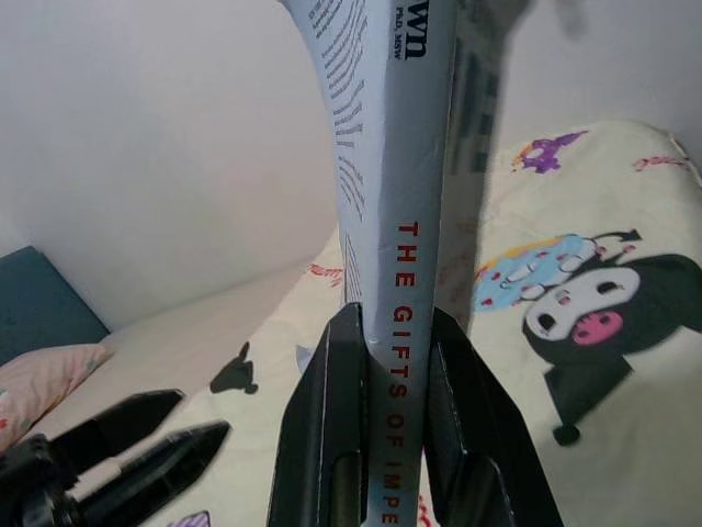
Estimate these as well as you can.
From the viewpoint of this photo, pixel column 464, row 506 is 69 mm away.
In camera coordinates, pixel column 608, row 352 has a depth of 350 mm.
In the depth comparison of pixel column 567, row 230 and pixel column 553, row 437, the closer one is pixel column 553, row 437.
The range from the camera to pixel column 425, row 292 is 77 mm.
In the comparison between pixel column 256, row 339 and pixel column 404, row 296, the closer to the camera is pixel column 404, row 296.
